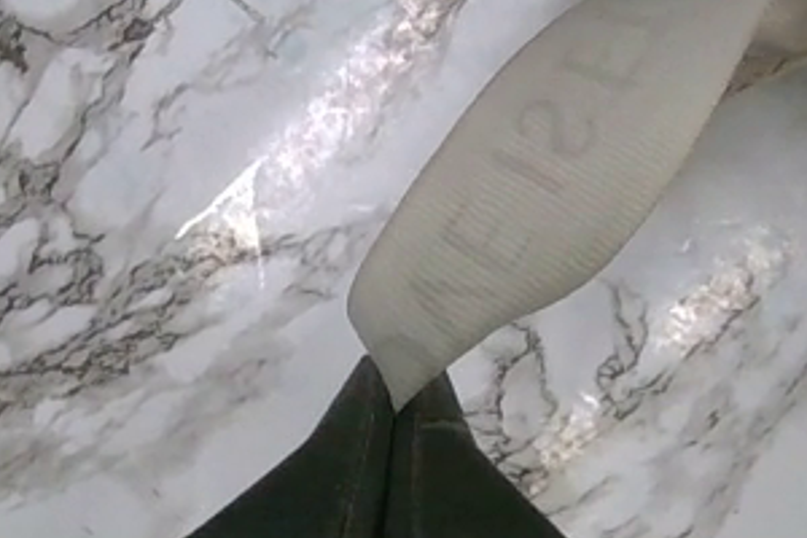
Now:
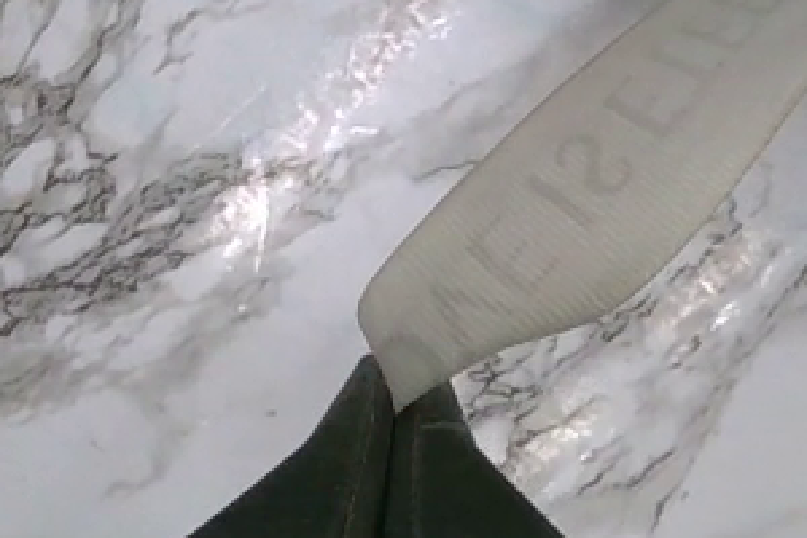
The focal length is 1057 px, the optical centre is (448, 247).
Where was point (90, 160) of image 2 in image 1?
[76, 240]
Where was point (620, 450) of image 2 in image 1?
[635, 530]
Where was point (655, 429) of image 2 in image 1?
[671, 508]
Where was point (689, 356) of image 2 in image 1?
[707, 433]
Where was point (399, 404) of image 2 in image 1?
on the gripper
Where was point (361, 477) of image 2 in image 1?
on the gripper
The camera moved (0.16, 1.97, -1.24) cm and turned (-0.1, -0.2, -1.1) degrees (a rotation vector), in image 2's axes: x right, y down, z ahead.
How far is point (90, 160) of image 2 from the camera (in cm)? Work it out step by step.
Match in image 1: (76, 240)
Lens distortion: small
Without the rotation = (76, 240) rotated by (0.1, 0.2, 1.1) degrees = (80, 231)
Disparity in y = 231 - 160 = 71 px
Pixels from centre = 231 - 247 = -16 px
Depth = (focal length × move down - pixels from centre × move ahead) / disparity = (1057 × 1.97 - (-16) × (-1.24)) / 71 = (2082.29 - 19.84) / 71 = 2062.45 / 71 = 29.0 cm
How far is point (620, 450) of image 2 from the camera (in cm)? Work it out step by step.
Match in image 1: (635, 530)
Lens distortion: small
Without the rotation = (635, 530) rotated by (0.1, 0.2, 1.1) degrees = (633, 532)
Disparity in y = 532 - 450 = 82 px
Pixels from centre = 532 - 247 = 285 px
Depth = (focal length × move down - pixels from centre × move ahead) / disparity = (1057 × 1.97 - 285 × (-1.24)) / 82 = (2082.29 - (-353.4)) / 82 = 2435.69 / 82 = 29.7 cm
